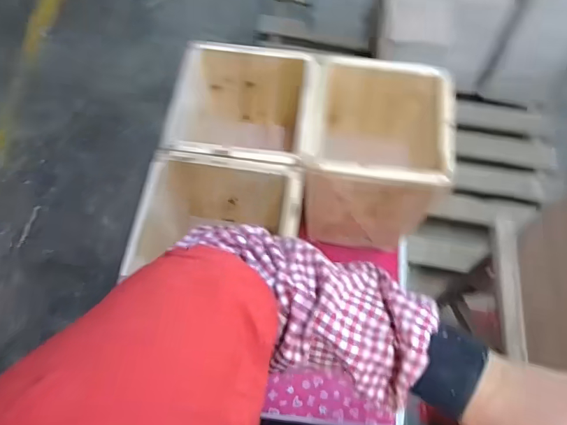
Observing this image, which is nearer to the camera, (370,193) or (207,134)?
(370,193)

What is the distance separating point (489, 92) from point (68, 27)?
170.5 centimetres

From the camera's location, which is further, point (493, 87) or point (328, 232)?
point (493, 87)

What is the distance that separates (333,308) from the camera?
33.9 centimetres

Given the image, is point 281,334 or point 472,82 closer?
point 281,334

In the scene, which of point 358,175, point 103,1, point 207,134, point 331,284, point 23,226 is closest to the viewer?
point 331,284

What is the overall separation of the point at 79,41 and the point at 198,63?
115.3 centimetres

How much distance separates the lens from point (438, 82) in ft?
2.81

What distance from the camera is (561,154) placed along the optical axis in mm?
1737

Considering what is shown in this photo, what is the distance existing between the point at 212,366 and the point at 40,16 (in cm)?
212.8

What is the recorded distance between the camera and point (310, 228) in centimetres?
101.3

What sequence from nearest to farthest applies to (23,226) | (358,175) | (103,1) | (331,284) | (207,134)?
(331,284) → (358,175) → (207,134) → (23,226) → (103,1)

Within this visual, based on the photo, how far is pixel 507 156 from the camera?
1658 millimetres

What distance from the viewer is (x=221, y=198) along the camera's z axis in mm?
899

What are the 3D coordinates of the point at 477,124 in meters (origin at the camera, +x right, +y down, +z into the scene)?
(0.736, -0.334, 1.761)

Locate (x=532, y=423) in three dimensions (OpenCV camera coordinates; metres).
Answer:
(0.161, 0.136, 0.300)

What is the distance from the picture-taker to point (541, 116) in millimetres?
1706

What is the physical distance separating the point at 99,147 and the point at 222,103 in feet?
3.26

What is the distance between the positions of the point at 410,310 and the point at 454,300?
0.88 metres

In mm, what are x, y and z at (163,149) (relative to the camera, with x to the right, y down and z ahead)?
(-198, -103, 778)

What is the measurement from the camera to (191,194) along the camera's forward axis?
2.881 feet

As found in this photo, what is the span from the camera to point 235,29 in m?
2.23

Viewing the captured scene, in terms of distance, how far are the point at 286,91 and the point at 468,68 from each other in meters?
0.97
